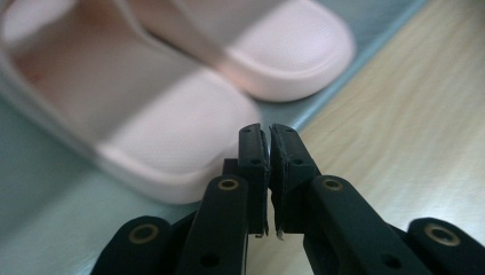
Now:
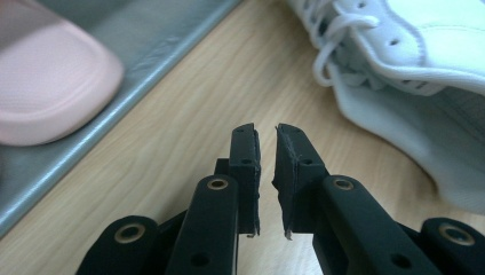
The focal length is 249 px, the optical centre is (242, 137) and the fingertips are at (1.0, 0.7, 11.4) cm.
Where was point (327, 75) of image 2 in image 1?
out of view
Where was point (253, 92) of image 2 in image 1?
[476, 74]
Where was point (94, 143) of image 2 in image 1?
[321, 108]
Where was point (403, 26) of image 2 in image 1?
out of view
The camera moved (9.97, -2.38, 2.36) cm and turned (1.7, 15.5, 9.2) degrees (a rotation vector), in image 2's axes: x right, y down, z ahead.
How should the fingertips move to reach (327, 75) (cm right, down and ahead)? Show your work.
Match in image 1: out of view, so can't triangulate
Estimated depth ≈ 17.4 cm
Right of the camera = (x − centre x) × depth ÷ focal length = (327 − 242) × 17.4 ÷ 249 = 5.9 cm
Down from the camera = (y − centre y) × depth ÷ focal length = (75 − 137) × 17.4 ÷ 249 = -4.3 cm
Offset = (right, down, depth) − fingertips = (5.9, -4.3, 17.4) − (1.0, 0.7, 11.4) = (4.9, -5.0, 6.0) cm
Between the fingers? no
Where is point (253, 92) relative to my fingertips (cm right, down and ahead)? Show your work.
Match in image 1: (476, 74)
Lens distortion: small
Without the rotation = (476, 74) rotated by (-1.7, -15.5, -9.2) degrees = (362, 67)
Parallax in x = 362 − 253 = 109 px
Pixels from centre = 362 − 242 = 120 px
Depth = (focal length × move right − pixels from centre × move ahead) ÷ parallax = (249 × 9.97 − 120 × 2.36) ÷ 109 = (2482.53 − 283.2) ÷ 109 = 2199.33 ÷ 109 = 20.2 cm
Right of the camera = (x − centre x) × depth ÷ focal length = (253 − 242) × 20.2 ÷ 249 = 0.9 cm
Down from the camera = (y − centre y) × depth ÷ focal length = (92 − 137) × 20.2 ÷ 249 = -3.7 cm
Offset = (right, down, depth) − fingertips = (0.9, -3.7, 20.2) − (1.0, 0.7, 11.4) = (-0.1, -4.4, 8.8) cm
Between the fingers? no
